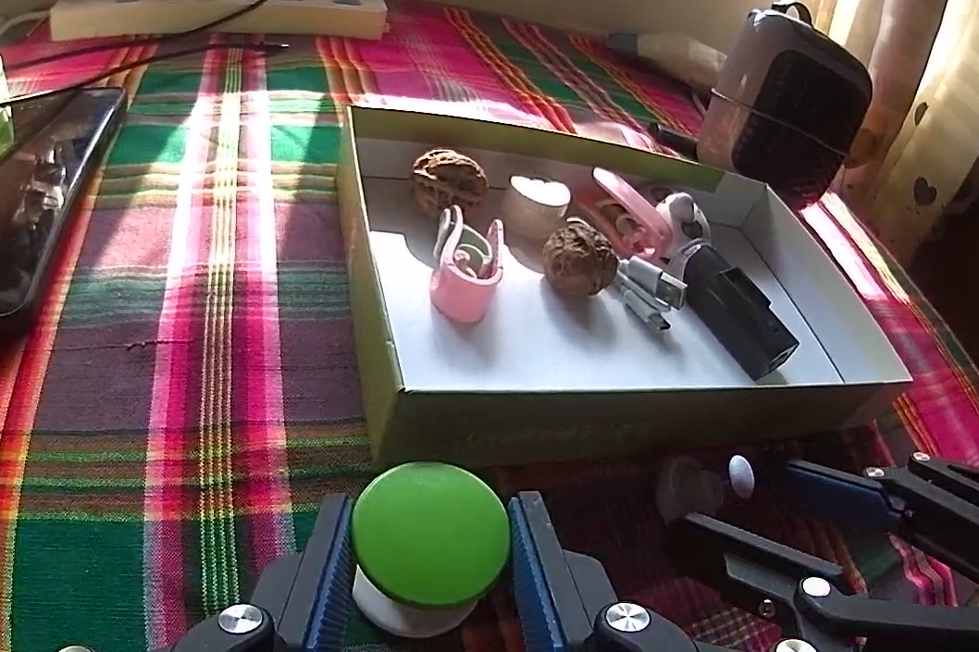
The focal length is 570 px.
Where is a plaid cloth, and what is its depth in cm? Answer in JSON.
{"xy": [171, 405], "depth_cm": 15.1}
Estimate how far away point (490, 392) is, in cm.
12.9
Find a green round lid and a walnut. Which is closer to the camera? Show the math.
Green round lid: at (428, 530), depth ≈ 11.0 cm
Walnut: at (577, 254), depth ≈ 20.3 cm
Comparison: 11.0 < 20.3
Closer to the camera: green round lid
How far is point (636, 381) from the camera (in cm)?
19.7
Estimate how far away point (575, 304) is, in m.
0.216
